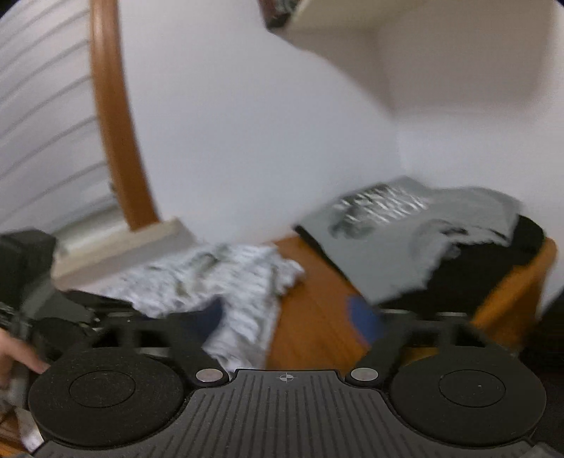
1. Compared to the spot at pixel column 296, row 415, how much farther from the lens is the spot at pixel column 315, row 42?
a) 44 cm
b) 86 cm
a
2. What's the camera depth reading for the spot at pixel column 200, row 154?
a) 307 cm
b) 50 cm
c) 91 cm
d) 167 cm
b
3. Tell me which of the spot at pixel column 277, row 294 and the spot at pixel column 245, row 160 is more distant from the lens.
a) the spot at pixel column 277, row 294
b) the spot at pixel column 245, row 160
b
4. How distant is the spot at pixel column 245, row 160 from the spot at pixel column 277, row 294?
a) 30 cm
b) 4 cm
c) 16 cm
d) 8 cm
a
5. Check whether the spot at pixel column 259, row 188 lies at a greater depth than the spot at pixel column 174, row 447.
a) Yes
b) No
a
